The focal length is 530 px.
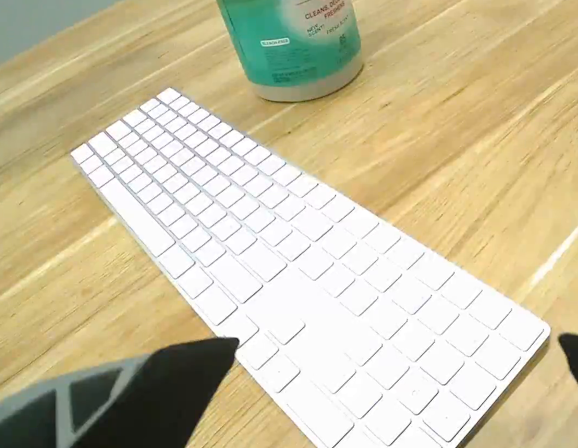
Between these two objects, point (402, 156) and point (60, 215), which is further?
point (60, 215)

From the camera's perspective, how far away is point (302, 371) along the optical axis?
0.268m

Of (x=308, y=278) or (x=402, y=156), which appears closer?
(x=308, y=278)

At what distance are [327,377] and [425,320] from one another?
0.186ft

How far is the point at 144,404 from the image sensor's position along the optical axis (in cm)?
8.9

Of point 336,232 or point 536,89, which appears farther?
point 536,89

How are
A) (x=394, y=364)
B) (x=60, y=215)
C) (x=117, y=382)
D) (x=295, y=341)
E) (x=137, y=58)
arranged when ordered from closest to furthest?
(x=117, y=382), (x=394, y=364), (x=295, y=341), (x=60, y=215), (x=137, y=58)

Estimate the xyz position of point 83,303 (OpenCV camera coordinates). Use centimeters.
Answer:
(-13.5, 5.1, 36.0)

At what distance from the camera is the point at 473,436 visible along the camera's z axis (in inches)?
8.69

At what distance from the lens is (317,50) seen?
0.422m

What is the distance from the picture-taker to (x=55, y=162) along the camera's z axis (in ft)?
1.647

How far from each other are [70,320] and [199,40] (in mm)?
376

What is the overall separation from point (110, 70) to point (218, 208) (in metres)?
0.336

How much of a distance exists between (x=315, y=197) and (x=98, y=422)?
0.279m

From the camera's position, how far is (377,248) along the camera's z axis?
30.4 centimetres

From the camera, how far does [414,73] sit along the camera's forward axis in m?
0.440

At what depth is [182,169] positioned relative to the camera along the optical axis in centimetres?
42.1

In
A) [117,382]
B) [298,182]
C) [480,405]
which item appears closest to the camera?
[117,382]

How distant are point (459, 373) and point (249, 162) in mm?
227

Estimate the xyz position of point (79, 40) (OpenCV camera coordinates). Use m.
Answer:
(-0.289, -0.247, 0.732)

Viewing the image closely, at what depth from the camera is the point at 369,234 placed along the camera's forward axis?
314mm

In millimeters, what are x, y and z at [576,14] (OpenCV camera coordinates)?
(263, -198, 442)

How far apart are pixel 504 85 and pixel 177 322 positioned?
29.6 cm
